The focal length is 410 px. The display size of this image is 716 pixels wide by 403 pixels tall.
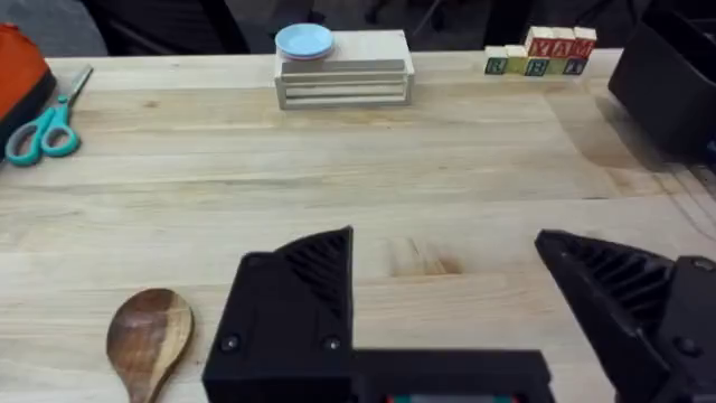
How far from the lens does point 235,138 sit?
53.1 cm

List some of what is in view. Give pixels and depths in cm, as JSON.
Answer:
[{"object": "brown spoon", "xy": [150, 335], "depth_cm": 35.6}]

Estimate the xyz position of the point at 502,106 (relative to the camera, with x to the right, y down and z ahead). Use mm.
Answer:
(210, -140, 577)

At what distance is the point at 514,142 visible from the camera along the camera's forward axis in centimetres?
53.1

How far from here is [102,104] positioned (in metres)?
0.569

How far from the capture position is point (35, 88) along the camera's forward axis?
21.66 inches

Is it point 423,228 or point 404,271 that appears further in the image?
point 423,228

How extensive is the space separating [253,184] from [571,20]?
272.8cm

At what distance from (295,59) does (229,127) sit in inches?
4.94

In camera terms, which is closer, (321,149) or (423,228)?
(423,228)

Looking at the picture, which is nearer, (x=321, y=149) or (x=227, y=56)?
(x=321, y=149)

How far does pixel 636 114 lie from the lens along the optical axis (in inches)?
19.80

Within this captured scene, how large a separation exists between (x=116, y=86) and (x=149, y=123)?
0.109 m

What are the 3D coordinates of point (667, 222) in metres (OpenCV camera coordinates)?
(0.349, 0.018, 0.454)

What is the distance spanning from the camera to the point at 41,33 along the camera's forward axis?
242.4 cm

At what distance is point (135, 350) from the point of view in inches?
13.70

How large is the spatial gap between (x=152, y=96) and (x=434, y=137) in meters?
0.402

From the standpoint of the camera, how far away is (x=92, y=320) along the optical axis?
37.6 centimetres
